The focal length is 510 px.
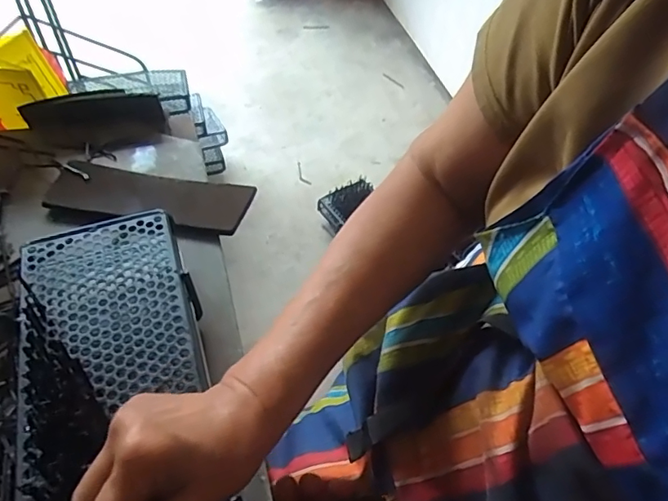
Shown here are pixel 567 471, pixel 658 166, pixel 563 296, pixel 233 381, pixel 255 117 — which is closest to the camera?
pixel 658 166

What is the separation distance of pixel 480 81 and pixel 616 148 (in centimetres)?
11.2

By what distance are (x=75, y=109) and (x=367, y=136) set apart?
0.983 m

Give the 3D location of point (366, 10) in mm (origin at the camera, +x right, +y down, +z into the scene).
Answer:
(133, -990, 2119)

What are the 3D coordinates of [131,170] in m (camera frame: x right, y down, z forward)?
(-0.278, -0.110, 0.704)

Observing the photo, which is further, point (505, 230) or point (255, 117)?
point (255, 117)

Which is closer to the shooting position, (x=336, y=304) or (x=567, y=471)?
(x=567, y=471)

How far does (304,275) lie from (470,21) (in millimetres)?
933

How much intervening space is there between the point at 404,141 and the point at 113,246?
3.996 ft

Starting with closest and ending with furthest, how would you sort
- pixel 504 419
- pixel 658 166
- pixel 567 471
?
pixel 658 166 → pixel 567 471 → pixel 504 419

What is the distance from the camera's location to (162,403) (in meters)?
0.306

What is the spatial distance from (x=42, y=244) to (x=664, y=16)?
1.743 feet

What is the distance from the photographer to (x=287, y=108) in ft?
5.316

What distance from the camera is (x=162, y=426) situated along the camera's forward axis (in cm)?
28.1

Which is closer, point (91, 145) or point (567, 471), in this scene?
point (567, 471)

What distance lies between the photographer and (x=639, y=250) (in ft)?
0.690

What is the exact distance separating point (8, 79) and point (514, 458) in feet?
2.493

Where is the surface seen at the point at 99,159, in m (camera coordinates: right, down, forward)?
(-0.325, -0.126, 0.713)

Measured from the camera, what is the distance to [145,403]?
30.4cm

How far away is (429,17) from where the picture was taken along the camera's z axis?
5.322ft

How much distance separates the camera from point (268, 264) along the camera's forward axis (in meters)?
1.241

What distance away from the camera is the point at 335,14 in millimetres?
2070

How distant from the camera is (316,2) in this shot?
6.931ft
